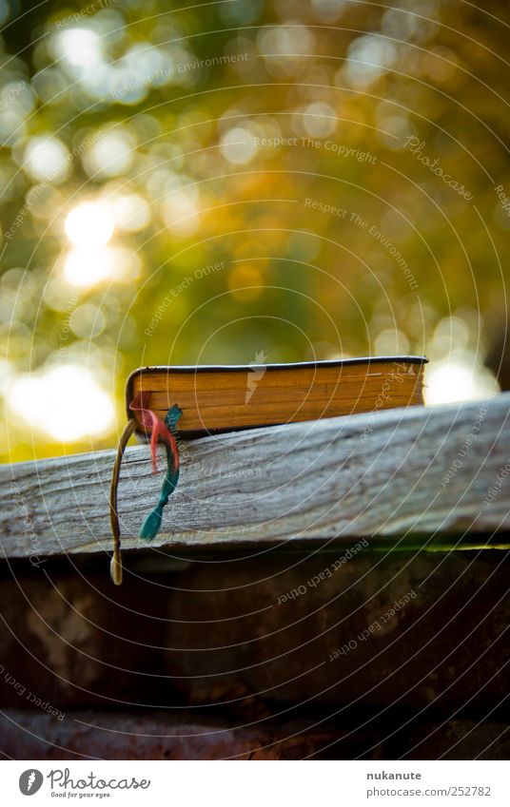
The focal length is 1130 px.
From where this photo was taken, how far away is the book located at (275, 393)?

Approx. 17.5 in.

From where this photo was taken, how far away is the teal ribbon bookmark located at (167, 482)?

Approx. 17.2 in.

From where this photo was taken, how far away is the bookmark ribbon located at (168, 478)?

Approx. 17.2 in.

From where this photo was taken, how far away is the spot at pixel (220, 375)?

Approx. 17.4 in.

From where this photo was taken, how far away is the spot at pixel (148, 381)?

Approx. 17.5 in.

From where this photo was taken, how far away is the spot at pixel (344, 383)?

Approx. 17.4 in.

